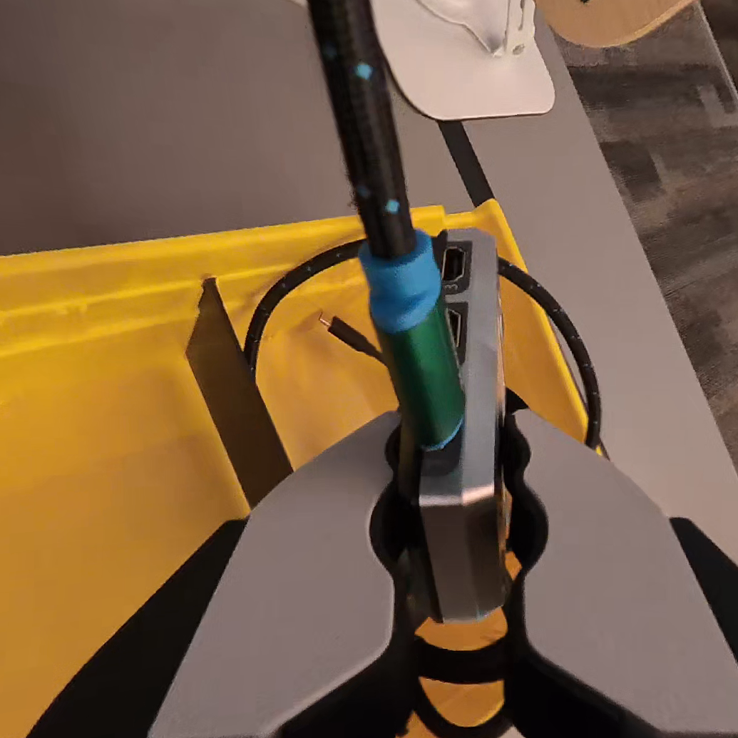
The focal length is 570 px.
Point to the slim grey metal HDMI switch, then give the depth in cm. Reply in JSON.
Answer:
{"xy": [468, 509], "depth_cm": 9.5}

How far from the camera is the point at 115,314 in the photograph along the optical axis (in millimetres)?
247

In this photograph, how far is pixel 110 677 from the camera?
0.071 m

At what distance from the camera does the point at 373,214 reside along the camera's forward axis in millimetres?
78

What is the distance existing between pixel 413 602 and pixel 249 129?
32.5 centimetres

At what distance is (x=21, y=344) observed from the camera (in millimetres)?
238

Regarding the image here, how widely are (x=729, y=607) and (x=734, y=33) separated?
322.0 centimetres

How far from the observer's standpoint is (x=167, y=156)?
13.62 inches

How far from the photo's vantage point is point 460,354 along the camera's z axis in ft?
0.390

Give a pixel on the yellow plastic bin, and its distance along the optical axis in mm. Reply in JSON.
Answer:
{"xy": [5, 361], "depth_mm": 245}

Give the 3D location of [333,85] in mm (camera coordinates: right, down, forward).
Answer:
(-3, -31, 72)

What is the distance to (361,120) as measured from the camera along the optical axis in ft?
0.237

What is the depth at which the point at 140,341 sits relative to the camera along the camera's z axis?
10.85 inches

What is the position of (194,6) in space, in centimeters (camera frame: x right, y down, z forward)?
(-9.1, -20.0, 38.3)

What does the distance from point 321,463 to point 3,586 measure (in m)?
0.207
